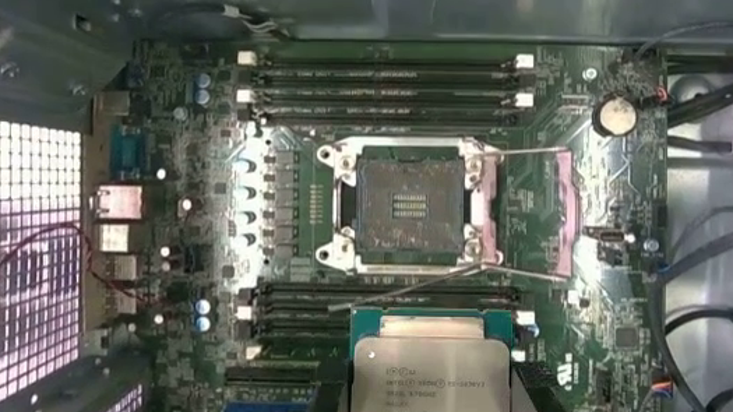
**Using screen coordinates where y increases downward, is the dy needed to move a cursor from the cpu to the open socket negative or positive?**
negative

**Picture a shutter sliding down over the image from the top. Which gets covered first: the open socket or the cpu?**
the open socket

